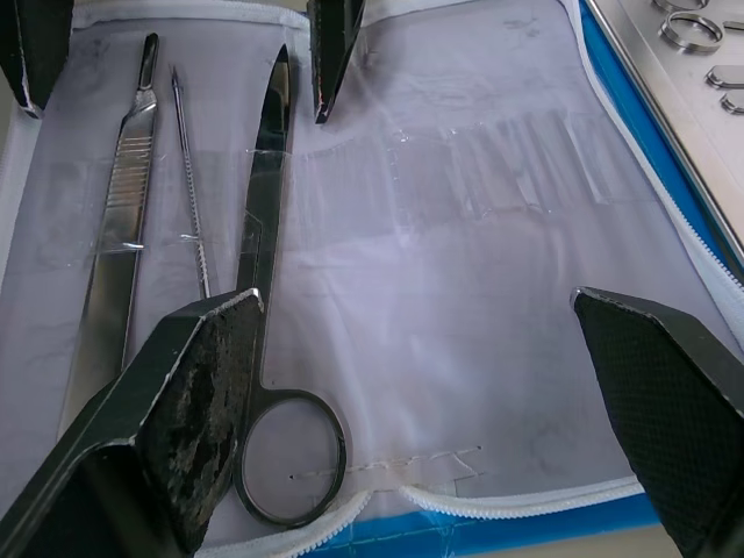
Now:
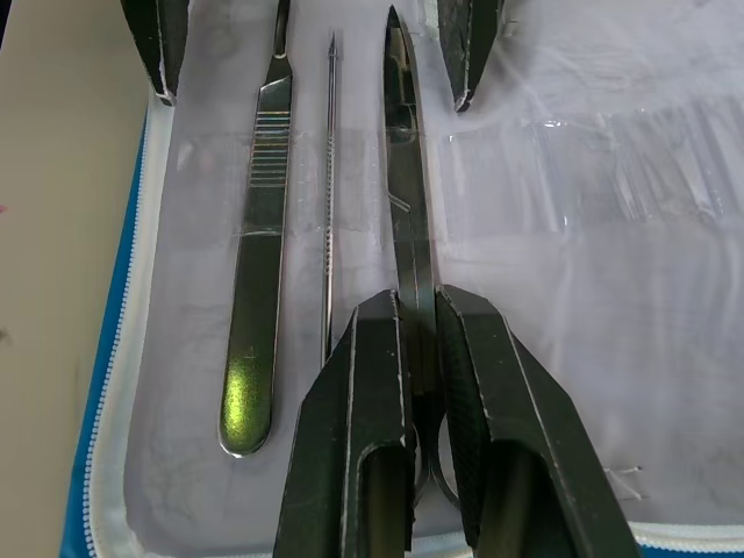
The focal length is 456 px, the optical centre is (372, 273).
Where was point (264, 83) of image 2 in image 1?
[128, 112]
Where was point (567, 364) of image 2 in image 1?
[408, 354]
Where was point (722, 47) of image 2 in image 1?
[550, 70]
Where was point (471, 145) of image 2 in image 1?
[323, 161]
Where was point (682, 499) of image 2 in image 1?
[513, 469]
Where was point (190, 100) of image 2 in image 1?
[52, 130]
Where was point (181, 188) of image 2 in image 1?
[39, 213]
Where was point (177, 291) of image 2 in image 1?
[30, 311]
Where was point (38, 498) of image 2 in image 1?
out of view
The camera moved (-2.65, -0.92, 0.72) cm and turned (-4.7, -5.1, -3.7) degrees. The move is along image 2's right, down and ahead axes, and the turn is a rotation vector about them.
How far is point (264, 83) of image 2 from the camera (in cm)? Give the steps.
In image 1: (128, 112)
Lens distortion: small
Without the rotation = (128, 112) rotated by (4.7, 5.1, 3.7) degrees = (183, 62)
Shift in x = 183 − 264 = -81 px
Pixels from centre = 183 − 372 = -189 px
Depth = (focal length × move right − pixels from centre × move ahead) ÷ shift = (456 × (-2.65) − (-189) × 0.72) ÷ (-81) = (-1208.4 − (-136.08)) ÷ (-81) = -1072.32 ÷ (-81) = 13.2 cm
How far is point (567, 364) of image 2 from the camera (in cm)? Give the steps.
In image 1: (408, 354)
Lens distortion: small
Without the rotation = (408, 354) rotated by (4.7, 5.1, 3.7) degrees = (444, 320)
Shift in x = 444 − 567 = -123 px
Pixels from centre = 444 − 372 = 72 px
Depth = (focal length × move right − pixels from centre × move ahead) ÷ shift = (456 × (-2.65) − 72 × 0.72) ÷ (-123) = (-1208.4 − 51.84) ÷ (-123) = -1260.24 ÷ (-123) = 10.2 cm
